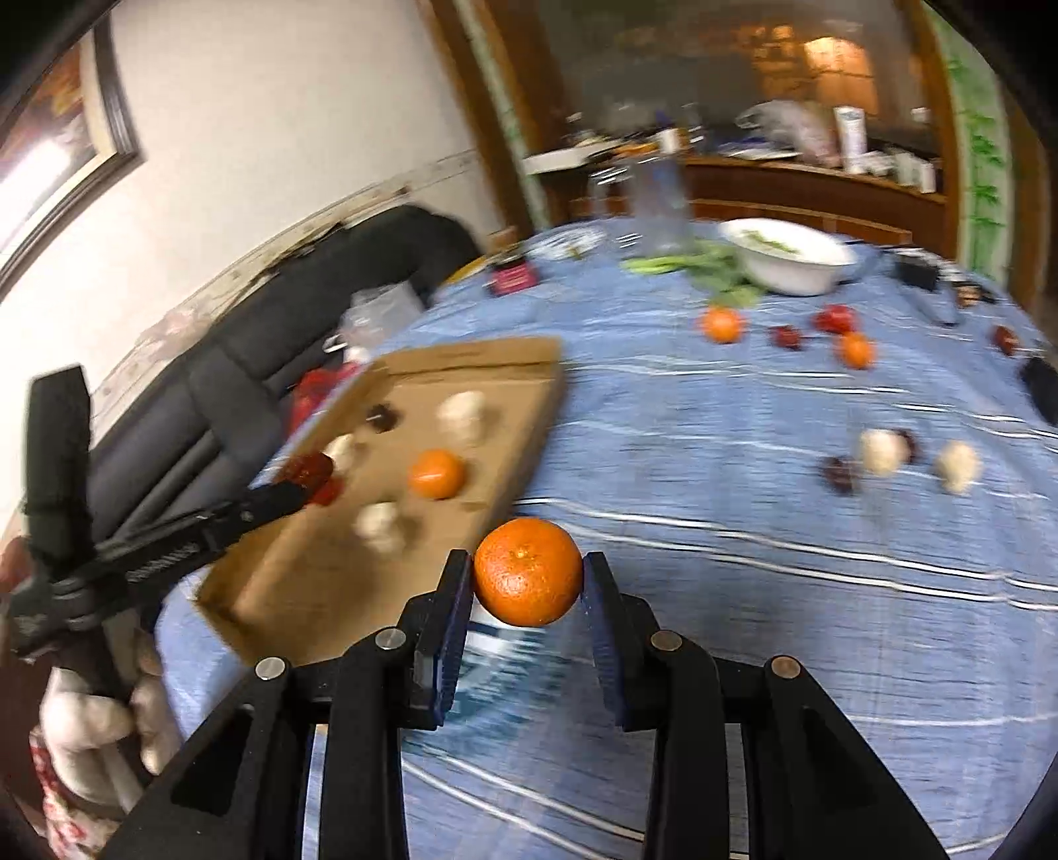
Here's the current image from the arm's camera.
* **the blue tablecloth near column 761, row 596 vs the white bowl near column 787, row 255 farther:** white bowl
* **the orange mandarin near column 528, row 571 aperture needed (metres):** 0.031
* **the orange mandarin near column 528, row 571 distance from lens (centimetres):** 10.6
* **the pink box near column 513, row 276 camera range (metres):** 0.475
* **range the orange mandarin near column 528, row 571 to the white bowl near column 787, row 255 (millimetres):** 377
